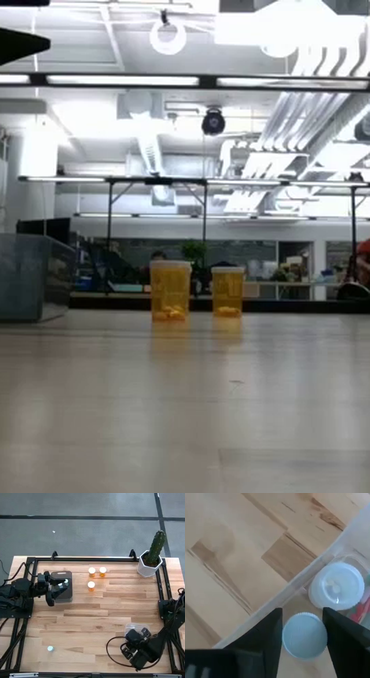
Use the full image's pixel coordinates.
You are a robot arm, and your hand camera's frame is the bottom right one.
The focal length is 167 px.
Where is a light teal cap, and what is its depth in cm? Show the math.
Pixel: (305, 636)
Opposite edges: (304, 612), (304, 658)
Apparent size = 658 - 612 = 46 px
True size ≈ 2.5 cm
Depth = focal length · true size / apparent size = 167 · 2.5 / 46 = 9.1 cm
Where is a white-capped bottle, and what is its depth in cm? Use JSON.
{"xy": [337, 586], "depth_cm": 11.8}
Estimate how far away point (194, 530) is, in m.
0.178
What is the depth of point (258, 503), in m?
0.180
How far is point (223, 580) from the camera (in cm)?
17.3
